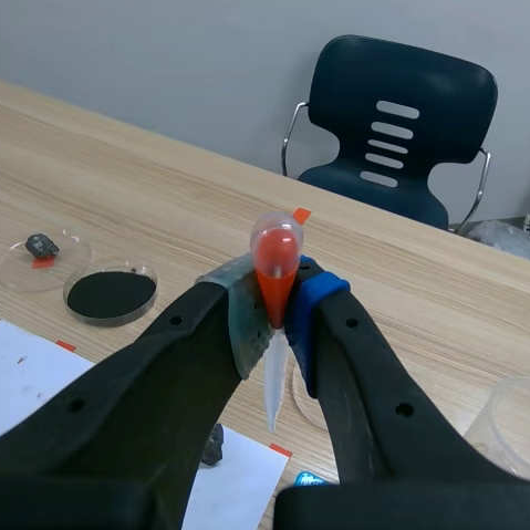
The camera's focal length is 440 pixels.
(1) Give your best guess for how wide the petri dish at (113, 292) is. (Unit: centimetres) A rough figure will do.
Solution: 9 cm, roughly.
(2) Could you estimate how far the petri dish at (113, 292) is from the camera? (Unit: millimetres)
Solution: Roughly 434 mm.
